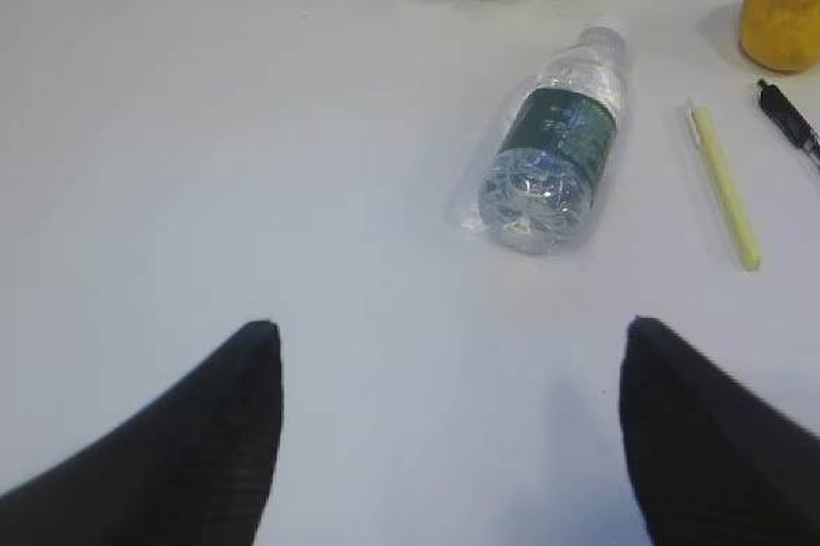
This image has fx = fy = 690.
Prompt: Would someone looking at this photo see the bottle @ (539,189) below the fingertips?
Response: No

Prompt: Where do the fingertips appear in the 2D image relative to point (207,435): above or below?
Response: Above

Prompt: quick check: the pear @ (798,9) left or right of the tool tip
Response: Right

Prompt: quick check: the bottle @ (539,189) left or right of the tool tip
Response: Right

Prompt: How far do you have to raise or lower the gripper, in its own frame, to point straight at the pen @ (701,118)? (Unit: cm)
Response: 4.7cm down

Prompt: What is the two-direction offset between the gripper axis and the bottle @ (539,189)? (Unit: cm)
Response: 5.0cm right, 5.9cm down

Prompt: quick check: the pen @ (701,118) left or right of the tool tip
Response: Right

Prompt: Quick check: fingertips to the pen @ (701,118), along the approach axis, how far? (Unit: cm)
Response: Approximately 33.5cm

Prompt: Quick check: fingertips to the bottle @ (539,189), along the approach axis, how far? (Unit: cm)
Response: Approximately 23.8cm

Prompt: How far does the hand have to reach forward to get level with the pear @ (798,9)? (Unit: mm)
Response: Approximately 361mm

